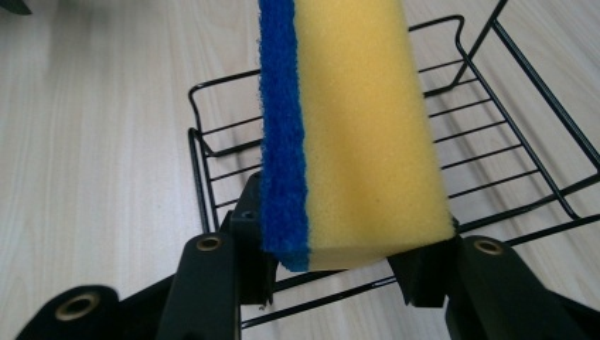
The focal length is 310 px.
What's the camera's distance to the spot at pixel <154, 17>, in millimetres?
313 millimetres, roughly.
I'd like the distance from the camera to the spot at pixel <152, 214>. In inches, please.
8.9 inches, roughly.
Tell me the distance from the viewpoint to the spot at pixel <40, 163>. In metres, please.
It's about 0.254 metres away.
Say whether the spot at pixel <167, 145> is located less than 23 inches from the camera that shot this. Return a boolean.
true
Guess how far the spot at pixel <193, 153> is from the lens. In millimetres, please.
It's roughly 189 millimetres from the lens.
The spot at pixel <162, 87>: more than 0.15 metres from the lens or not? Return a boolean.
true
